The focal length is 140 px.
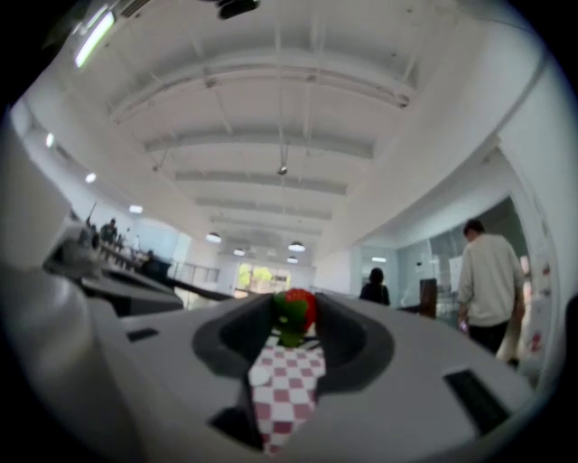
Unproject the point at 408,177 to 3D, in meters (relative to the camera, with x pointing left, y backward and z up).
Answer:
(-1.588, -1.450, 0.685)

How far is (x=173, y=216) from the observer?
442.0 cm

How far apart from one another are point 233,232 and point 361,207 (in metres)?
5.886

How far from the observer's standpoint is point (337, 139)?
233.5 centimetres

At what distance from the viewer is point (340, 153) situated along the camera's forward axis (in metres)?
2.366

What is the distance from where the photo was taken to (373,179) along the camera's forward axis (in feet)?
7.903

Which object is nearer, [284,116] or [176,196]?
[284,116]

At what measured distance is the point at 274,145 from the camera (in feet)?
7.918

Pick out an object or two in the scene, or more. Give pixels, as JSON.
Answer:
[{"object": "strawberry", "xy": [298, 309]}]

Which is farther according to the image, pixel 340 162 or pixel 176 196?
pixel 176 196

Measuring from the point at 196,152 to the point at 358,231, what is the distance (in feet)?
15.008

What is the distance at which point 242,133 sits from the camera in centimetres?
243.1

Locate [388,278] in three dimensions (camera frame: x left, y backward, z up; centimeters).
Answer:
(-307.8, -363.7, -161.5)

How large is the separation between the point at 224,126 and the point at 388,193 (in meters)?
3.375

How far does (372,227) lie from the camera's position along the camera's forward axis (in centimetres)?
232.9

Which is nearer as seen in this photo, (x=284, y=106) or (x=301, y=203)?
(x=284, y=106)

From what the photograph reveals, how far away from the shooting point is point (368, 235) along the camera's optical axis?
2.603 metres

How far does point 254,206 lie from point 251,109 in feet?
11.758
